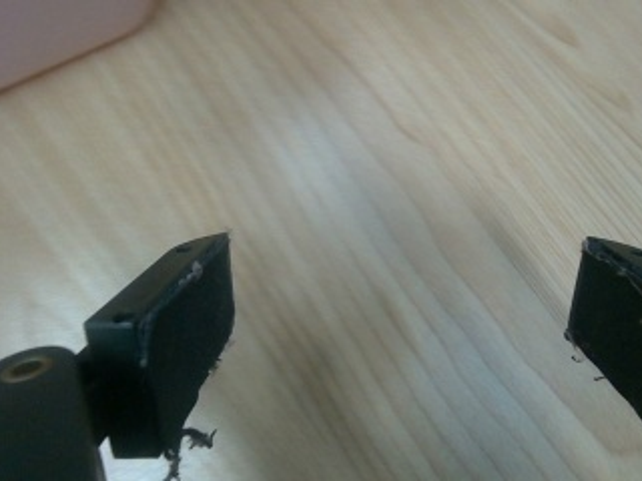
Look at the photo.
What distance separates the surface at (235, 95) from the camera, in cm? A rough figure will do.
15

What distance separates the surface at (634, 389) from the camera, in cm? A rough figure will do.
7

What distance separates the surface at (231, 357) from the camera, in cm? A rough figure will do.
13

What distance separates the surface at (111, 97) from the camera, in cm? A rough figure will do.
14

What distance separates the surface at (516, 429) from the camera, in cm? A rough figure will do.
13

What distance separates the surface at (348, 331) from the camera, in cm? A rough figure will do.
14

